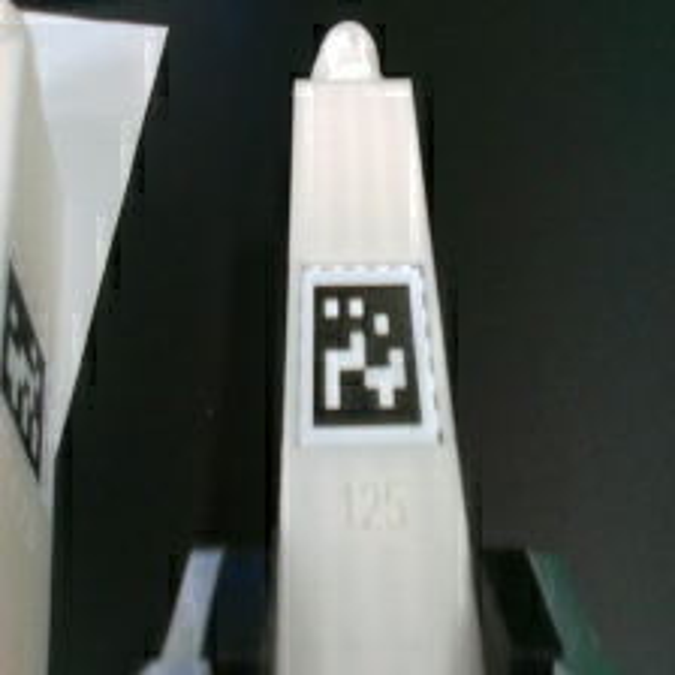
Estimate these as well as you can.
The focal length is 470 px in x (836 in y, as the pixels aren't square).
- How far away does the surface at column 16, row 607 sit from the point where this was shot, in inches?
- about 3.1 in
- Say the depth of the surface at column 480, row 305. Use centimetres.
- about 13.8 cm
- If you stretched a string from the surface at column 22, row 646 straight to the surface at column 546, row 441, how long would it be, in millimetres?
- about 115 mm
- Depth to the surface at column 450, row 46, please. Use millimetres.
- about 192 mm
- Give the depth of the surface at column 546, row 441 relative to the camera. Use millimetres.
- about 122 mm
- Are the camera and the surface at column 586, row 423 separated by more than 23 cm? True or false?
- false
